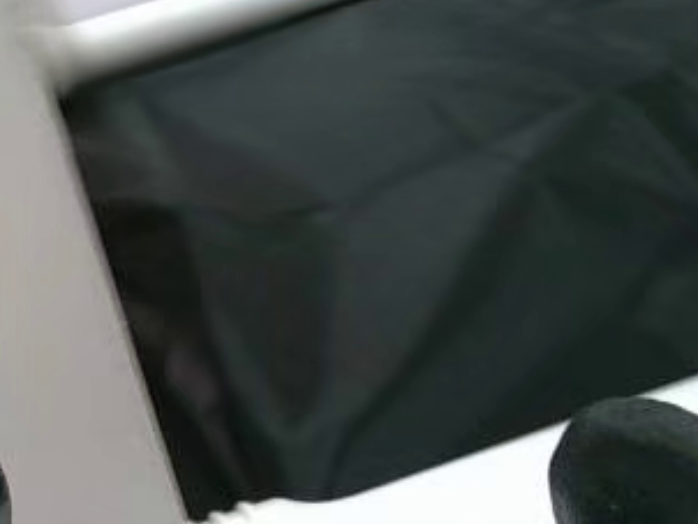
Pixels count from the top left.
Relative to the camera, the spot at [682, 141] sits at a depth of 14.7 in.
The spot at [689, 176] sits 13.9 in from the camera.
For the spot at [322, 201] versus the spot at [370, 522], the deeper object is the spot at [322, 201].
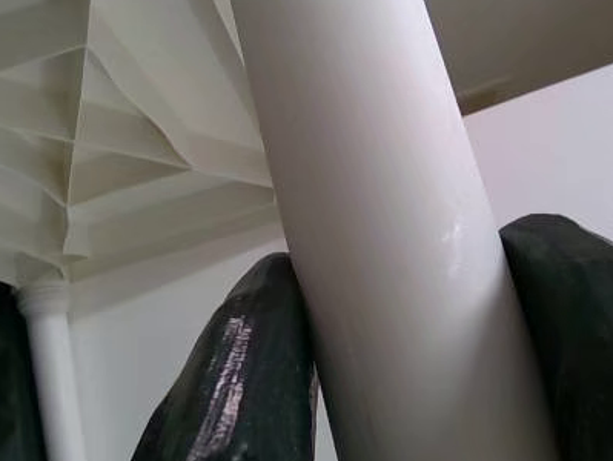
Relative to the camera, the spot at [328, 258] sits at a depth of 3.2 in.
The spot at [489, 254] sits 3.1 in from the camera.
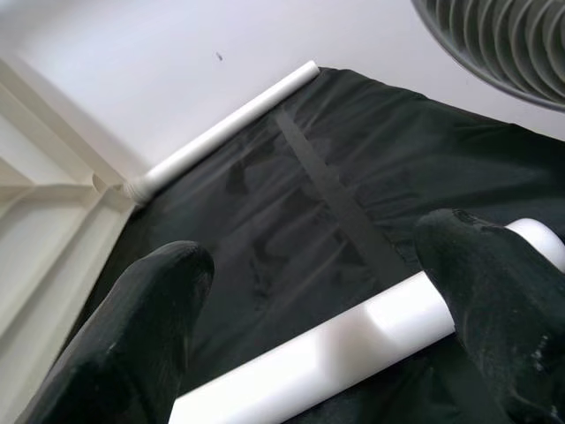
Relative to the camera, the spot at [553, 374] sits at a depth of 2.2 in.
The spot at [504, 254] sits 2.7 in from the camera.
